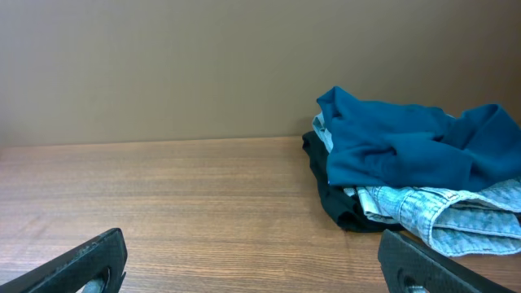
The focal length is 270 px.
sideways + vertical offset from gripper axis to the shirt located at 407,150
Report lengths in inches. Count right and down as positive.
+6.6, +2.3
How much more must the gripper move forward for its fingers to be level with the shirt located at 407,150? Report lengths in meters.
0.198
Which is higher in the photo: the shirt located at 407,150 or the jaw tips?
the shirt located at 407,150
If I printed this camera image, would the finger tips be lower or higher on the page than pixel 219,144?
lower
